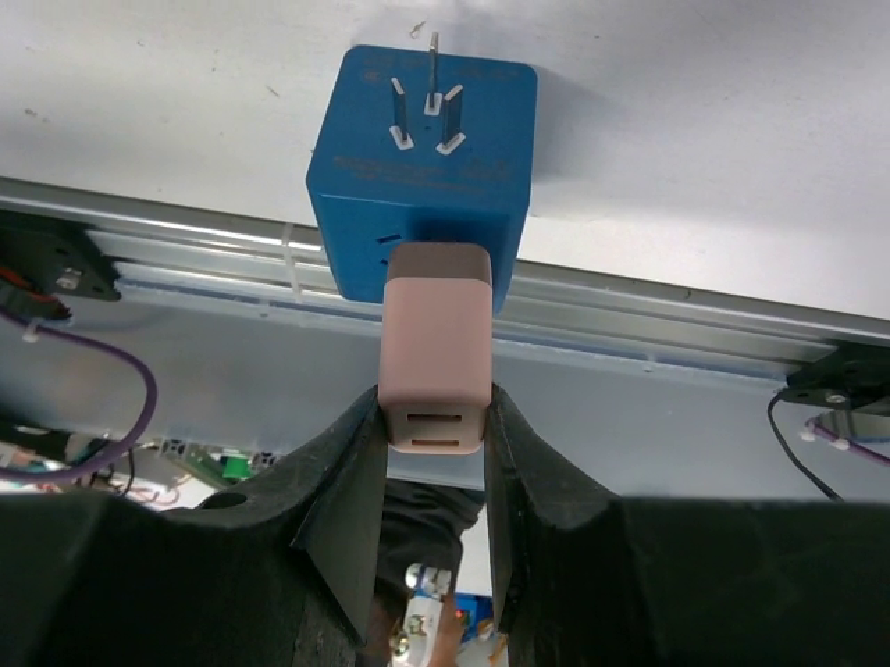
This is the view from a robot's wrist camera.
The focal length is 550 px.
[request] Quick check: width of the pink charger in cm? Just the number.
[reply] 2.5
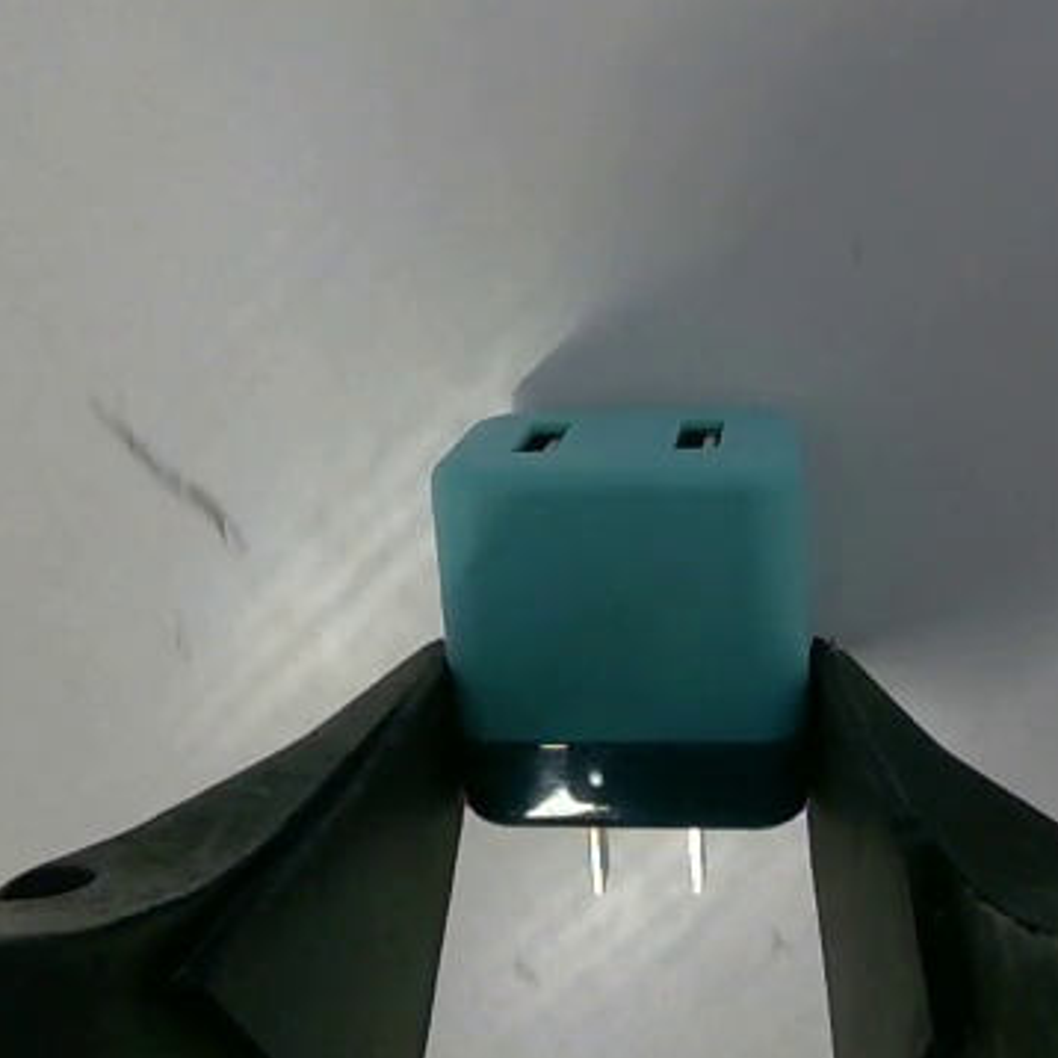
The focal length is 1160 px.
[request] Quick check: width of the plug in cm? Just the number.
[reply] 3.9
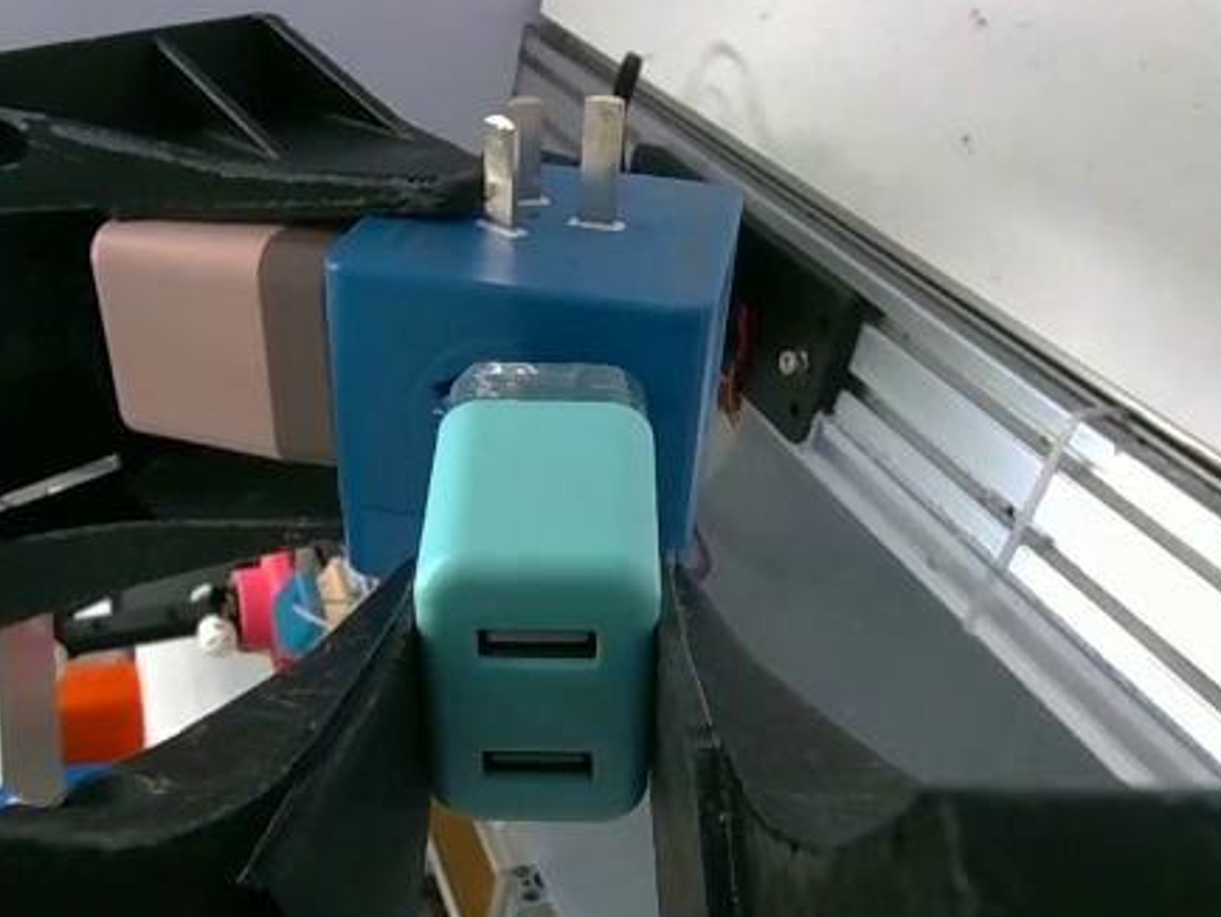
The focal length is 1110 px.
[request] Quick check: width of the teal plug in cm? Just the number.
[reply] 2.5
